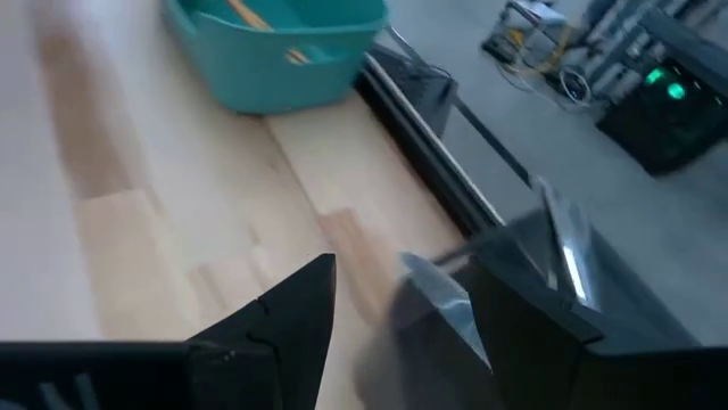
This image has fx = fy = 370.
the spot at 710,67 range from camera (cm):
185
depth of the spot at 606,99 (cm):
239
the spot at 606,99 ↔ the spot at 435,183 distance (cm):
266
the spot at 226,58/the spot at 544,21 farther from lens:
spot at 544,21
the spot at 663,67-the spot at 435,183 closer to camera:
spot at 435,183
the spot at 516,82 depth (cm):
230
